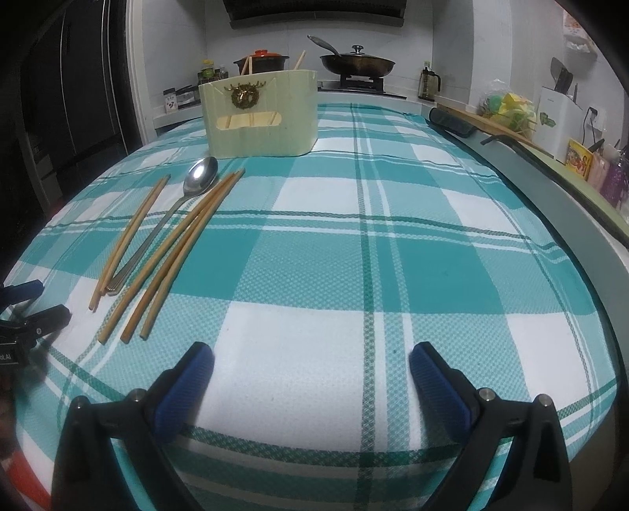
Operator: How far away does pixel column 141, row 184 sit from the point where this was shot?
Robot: 28.3 cm
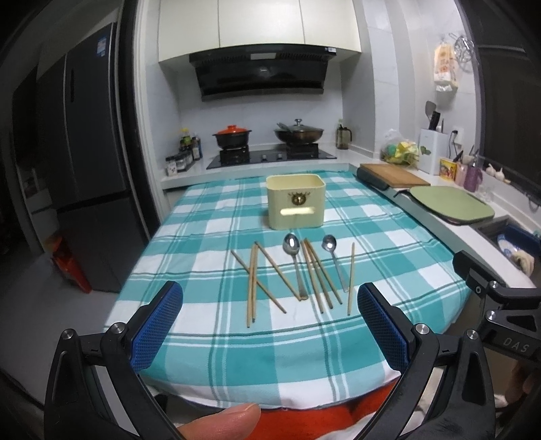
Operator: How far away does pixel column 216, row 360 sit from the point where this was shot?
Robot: 25.8 cm
